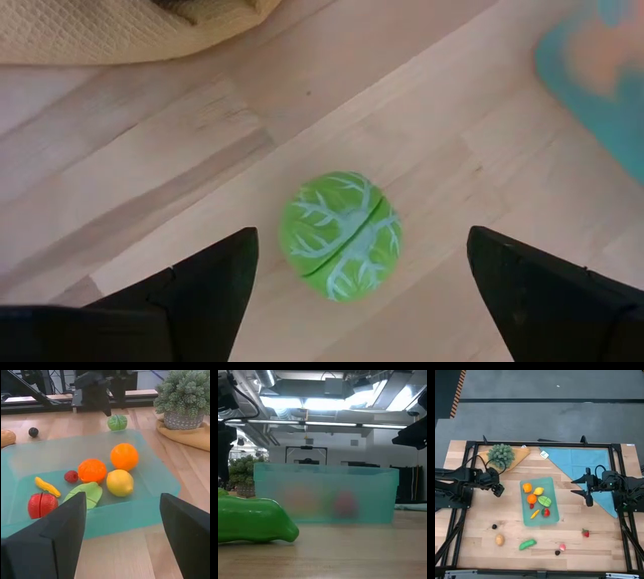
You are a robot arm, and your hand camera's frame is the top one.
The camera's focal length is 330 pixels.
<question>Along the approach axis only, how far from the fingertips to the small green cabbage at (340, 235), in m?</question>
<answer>0.007 metres.</answer>
